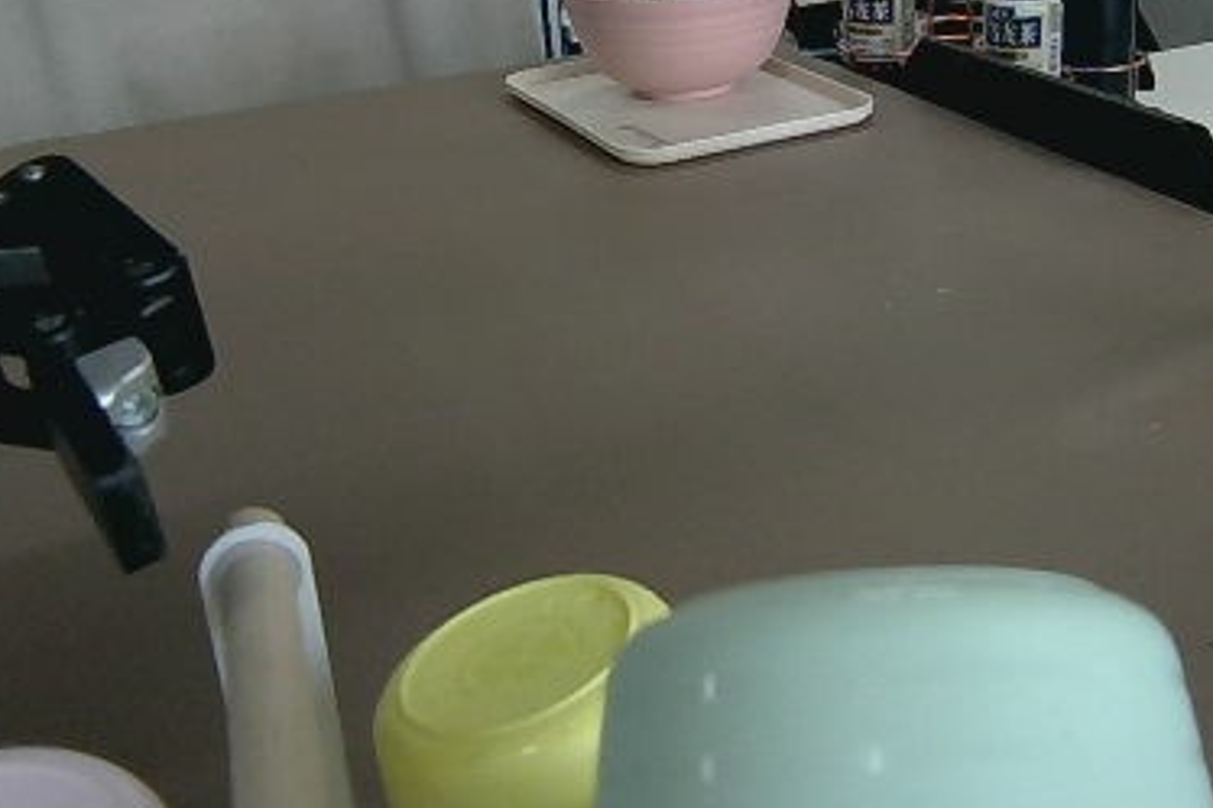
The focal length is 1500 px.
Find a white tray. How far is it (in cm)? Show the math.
Pixel: (786, 98)
Edges: (543, 111), (870, 111)
Size in the image = 870 − 543 = 327 px
Actual size ≈ 26.5 cm
Distance = focal length × actual size ÷ size in the image = 1500 × 26.5 ÷ 327 = 121.6 cm
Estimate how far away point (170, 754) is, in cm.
49.8
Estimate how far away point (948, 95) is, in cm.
119.6
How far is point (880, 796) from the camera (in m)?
0.12
